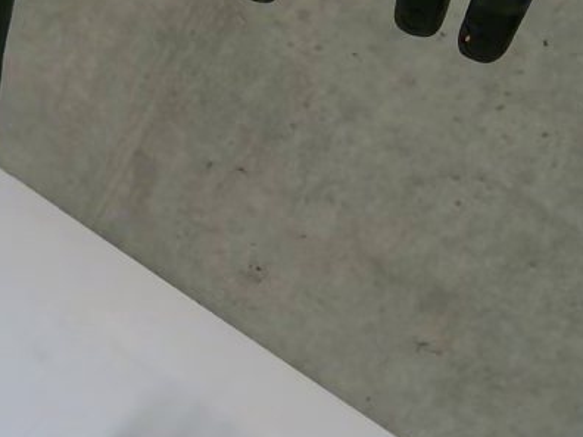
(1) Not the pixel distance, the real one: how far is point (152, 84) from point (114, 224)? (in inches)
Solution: I get 7.1 in.
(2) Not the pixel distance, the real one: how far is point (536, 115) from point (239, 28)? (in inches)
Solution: I get 13.0 in.
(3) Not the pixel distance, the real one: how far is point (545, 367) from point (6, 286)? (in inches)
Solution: I get 21.8 in.
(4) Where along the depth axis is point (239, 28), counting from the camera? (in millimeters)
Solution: It's roughly 645 mm from the lens.
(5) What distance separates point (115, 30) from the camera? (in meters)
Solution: 0.670 m or so.
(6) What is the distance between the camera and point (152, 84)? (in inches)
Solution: Roughly 26.5 in from the viewpoint.
